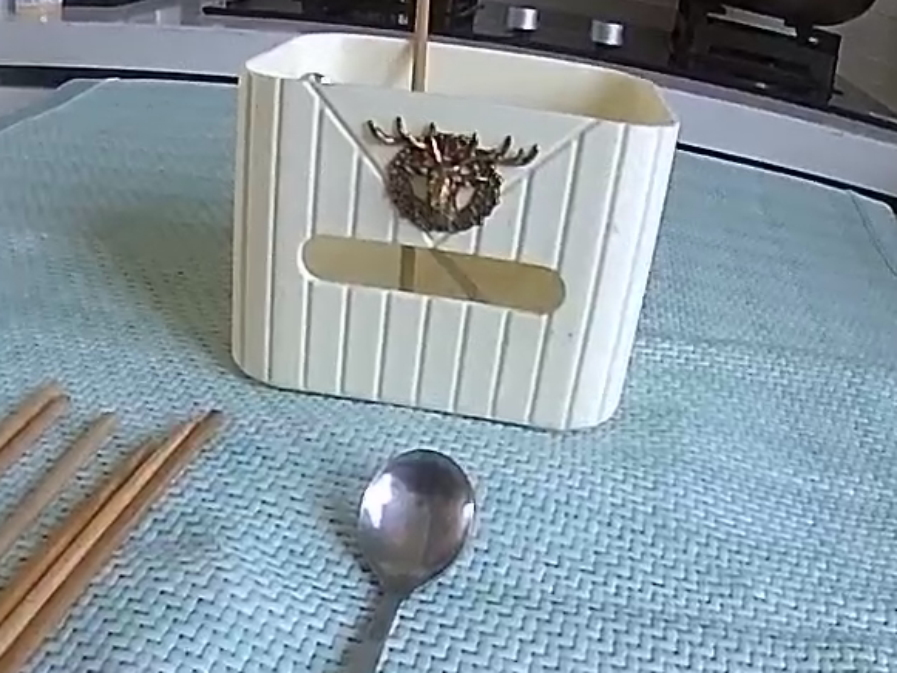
Out of the metal spoon at (x=414, y=508) and the cream utensil holder, the one further from the camera is the cream utensil holder.
Side to side, the width of the cream utensil holder is about 15.5 cm.
